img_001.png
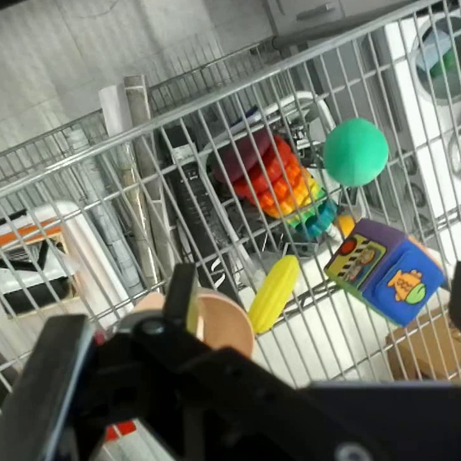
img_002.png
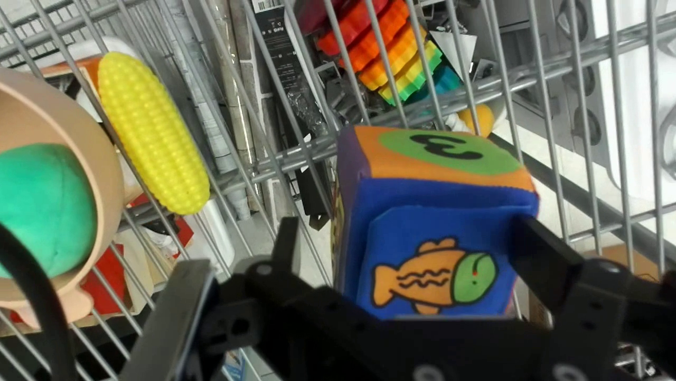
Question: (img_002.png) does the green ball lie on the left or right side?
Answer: left

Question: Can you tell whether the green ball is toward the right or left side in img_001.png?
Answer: right

